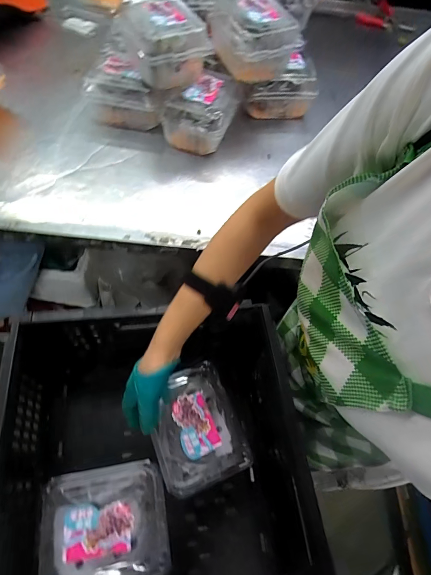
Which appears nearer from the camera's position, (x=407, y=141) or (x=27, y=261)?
(x=407, y=141)

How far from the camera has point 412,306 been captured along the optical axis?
0.212 m

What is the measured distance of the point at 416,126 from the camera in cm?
21.3

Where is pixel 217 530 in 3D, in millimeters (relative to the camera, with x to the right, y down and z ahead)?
(2, 413, 585)

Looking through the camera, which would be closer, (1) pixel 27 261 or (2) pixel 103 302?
(1) pixel 27 261

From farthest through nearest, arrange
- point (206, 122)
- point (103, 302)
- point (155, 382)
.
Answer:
point (103, 302)
point (206, 122)
point (155, 382)

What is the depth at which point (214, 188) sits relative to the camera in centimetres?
72.1

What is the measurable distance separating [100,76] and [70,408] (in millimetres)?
691

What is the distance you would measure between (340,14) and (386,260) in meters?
1.315

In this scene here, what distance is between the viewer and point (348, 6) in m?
1.133

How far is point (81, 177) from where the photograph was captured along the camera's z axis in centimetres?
66.2

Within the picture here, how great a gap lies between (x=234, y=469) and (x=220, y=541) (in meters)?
0.127

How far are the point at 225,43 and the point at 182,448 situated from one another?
0.830m

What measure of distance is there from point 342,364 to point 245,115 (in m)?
0.724

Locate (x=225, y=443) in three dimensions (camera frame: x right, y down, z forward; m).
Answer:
(0.014, 0.251, 0.548)

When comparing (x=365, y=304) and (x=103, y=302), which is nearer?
(x=365, y=304)

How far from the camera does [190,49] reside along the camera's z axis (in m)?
0.623

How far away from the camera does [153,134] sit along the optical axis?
0.756 meters

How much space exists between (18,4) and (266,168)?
0.911 meters

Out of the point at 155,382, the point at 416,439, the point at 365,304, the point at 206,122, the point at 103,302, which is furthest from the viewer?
the point at 103,302

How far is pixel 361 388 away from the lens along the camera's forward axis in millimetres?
243

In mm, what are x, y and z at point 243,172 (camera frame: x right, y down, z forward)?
(62, -257, 729)

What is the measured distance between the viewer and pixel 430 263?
0.198 m
